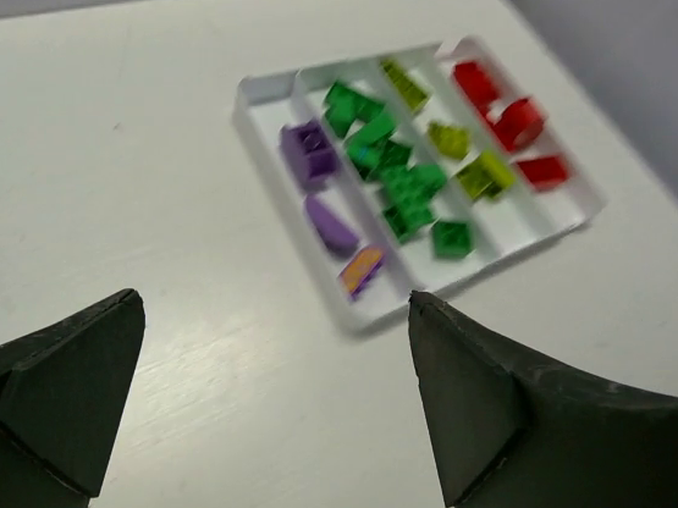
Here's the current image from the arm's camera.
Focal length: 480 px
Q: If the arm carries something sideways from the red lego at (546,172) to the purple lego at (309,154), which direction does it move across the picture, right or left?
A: left
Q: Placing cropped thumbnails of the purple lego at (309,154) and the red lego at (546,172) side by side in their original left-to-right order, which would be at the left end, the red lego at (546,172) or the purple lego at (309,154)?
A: the purple lego
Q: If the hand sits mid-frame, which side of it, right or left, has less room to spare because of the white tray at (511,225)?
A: right
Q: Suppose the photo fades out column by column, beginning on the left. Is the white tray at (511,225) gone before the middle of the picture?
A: no
